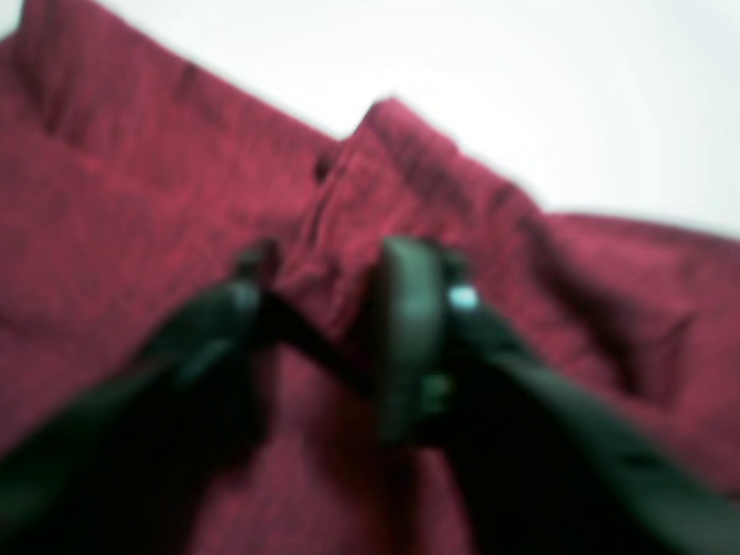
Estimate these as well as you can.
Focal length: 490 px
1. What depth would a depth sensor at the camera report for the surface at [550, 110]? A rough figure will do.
16 centimetres
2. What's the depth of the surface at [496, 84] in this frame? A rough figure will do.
16 centimetres
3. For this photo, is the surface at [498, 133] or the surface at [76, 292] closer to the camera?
the surface at [76, 292]
